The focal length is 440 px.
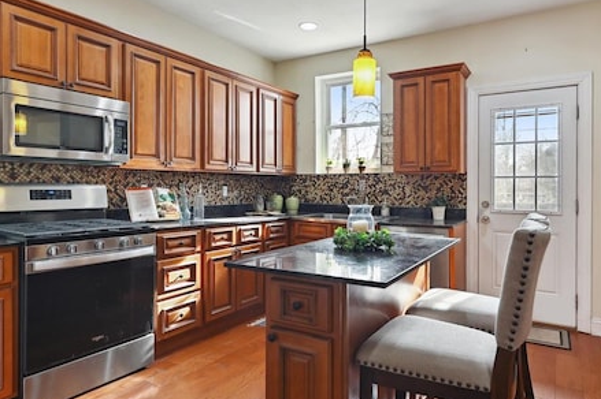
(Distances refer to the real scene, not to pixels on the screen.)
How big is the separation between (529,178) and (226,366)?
304cm

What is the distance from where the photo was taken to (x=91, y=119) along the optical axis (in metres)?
3.01

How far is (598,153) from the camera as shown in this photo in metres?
3.63

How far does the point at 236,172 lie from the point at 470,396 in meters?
3.34

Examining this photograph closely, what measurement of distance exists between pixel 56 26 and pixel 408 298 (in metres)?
2.71

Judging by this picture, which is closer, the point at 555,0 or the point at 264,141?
the point at 555,0

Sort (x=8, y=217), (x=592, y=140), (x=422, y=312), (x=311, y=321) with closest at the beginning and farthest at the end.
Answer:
(x=311, y=321) → (x=422, y=312) → (x=8, y=217) → (x=592, y=140)

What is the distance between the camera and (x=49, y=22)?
2814 millimetres

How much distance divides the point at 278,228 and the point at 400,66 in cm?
211

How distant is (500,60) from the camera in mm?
4093

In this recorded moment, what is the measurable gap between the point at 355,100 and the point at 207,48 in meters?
1.69

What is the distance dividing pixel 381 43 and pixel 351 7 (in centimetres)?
95

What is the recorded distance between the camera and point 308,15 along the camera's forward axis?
4.06 metres

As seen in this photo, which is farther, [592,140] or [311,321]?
[592,140]

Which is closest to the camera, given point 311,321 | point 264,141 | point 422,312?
point 311,321

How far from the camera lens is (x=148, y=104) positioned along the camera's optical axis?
342 cm

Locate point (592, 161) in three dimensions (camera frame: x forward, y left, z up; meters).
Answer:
(3.64, -2.43, 0.31)

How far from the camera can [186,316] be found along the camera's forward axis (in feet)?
10.8

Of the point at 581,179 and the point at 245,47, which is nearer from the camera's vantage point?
the point at 581,179

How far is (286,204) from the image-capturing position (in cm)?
516

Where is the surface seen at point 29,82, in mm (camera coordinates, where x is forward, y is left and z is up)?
(2684, 1623, 693)

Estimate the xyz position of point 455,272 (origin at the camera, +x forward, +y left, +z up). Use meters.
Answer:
(3.83, -1.38, -0.66)

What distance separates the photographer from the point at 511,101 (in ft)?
13.1
